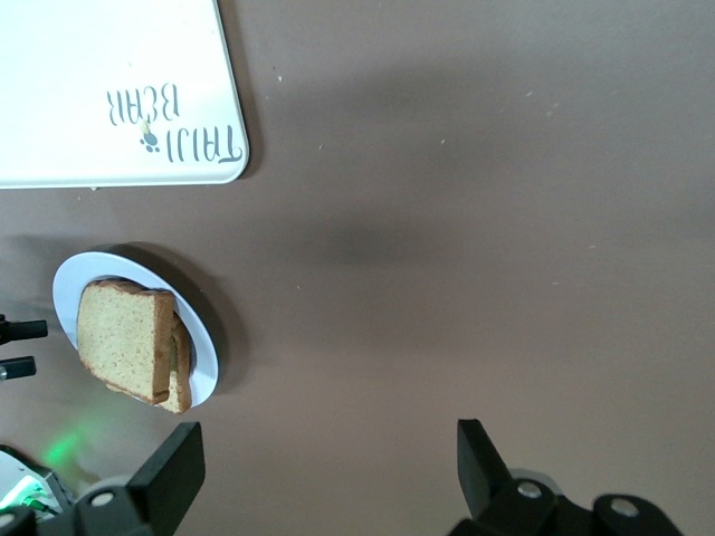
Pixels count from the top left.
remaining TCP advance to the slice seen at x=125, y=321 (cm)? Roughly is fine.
About 29 centimetres.
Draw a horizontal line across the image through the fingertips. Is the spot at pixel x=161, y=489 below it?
Yes.
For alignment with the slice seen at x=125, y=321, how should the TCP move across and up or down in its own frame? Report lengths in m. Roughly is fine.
Shift 0.24 metres to the left and 0.03 metres down.
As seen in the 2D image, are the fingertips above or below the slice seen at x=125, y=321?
In the 2D image, the fingertips are below the slice seen at x=125, y=321.
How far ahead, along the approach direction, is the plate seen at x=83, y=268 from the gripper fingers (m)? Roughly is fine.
It's 0.31 metres.
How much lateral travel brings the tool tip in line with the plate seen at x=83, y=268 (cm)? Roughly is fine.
Should be 29 centimetres to the left.
